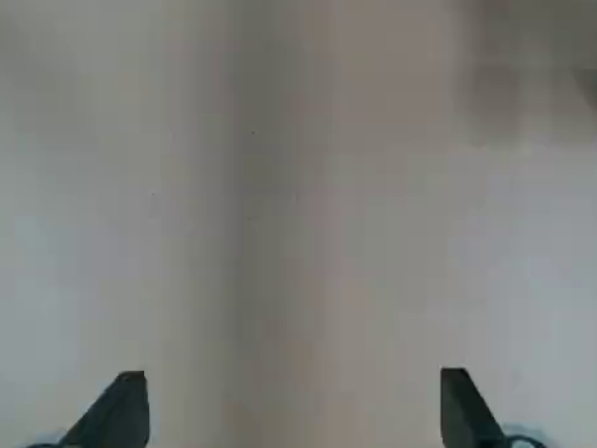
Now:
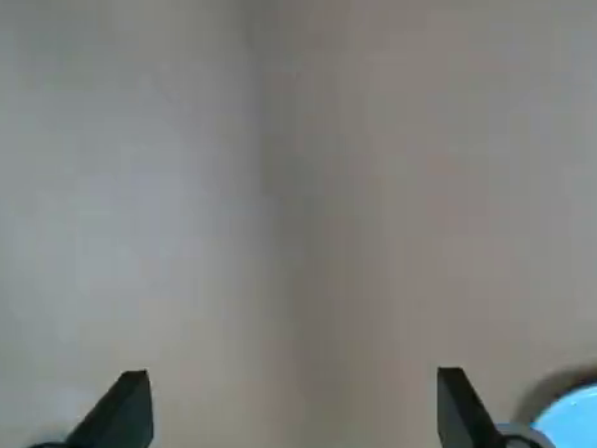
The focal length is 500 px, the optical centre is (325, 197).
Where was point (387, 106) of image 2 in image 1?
[343, 249]
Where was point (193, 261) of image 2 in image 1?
[151, 362]
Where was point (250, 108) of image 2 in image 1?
[231, 235]
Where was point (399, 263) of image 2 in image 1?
[336, 377]
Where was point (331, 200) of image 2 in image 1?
[287, 318]
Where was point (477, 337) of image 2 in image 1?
[393, 447]
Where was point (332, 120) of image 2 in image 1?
[298, 254]
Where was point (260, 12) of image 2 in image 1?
[254, 163]
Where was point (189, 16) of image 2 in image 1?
[194, 155]
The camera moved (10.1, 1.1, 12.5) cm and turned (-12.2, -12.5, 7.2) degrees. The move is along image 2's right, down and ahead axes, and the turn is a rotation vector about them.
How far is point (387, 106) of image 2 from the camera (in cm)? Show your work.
Same point in image 1: (343, 249)
Lens distortion: small
Corrected for the turn = (343, 249) rotated by (12.2, 12.5, -7.2) degrees = (455, 132)
Disparity in x = 455 - 387 = 68 px
Pixels from centre = 455 - 325 = 130 px
Depth = (focal length · move right - pixels from centre · move ahead) / disparity = (500 · 10.1 - 130 · 12.5) / 68 = (5050 - 1625) / 68 = 3425 / 68 = 50.4 cm
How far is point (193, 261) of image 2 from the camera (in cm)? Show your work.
Same point in image 1: (151, 362)
Lens distortion: small
Corrected for the turn = (151, 362) rotated by (12.2, 12.5, -7.2) degrees = (285, 257)
Disparity in x = 285 - 193 = 92 px
Pixels from centre = 285 - 325 = -40 px
Depth = (focal length · move right - pixels from centre · move ahead) / disparity = (500 · 10.1 - (-40) · 12.5) / 92 = (5050 - (-500)) / 92 = 5550 / 92 = 60.3 cm
